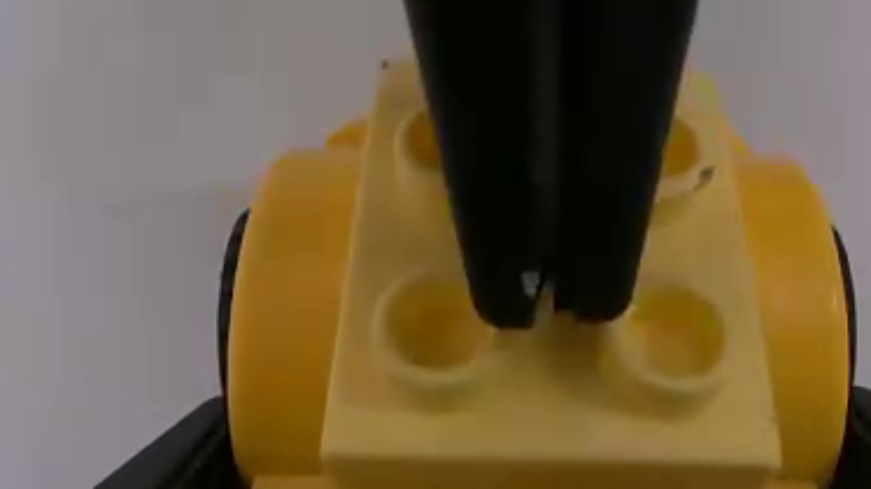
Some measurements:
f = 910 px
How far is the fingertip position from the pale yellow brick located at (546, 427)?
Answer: around 1.5 inches
